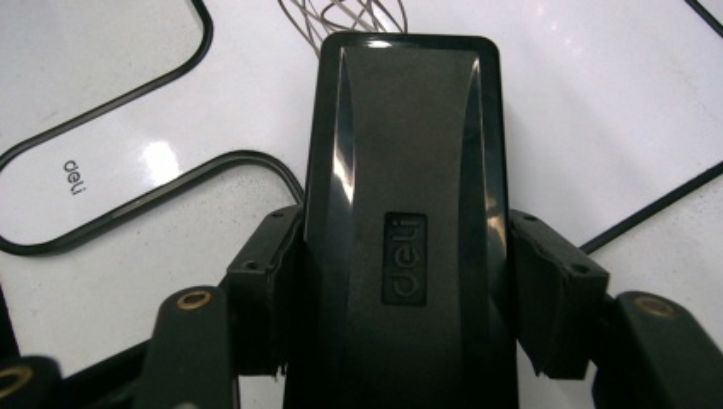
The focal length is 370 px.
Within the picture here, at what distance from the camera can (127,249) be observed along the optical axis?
11.8cm

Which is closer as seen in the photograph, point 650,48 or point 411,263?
point 411,263

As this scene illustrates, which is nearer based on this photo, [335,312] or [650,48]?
[335,312]

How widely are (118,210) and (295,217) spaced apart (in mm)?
74

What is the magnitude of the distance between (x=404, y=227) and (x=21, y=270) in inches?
4.90

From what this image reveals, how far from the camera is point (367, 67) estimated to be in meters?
0.087

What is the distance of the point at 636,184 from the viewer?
11.7 cm

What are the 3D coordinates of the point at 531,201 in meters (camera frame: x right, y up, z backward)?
(0.054, 0.001, -0.116)

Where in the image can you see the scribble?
(348,16)

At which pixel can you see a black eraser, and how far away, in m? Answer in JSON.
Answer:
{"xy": [404, 195], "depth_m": 0.078}

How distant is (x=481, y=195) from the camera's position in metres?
0.077

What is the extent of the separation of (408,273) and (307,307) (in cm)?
2.1

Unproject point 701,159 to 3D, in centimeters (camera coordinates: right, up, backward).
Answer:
(11.0, 1.4, -11.8)

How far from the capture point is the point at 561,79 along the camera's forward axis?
0.128m

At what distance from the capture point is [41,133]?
130mm

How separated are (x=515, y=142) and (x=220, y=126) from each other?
0.100 meters

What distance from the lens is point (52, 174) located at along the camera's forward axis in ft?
0.409

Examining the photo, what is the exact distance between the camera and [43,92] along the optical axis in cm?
13.7
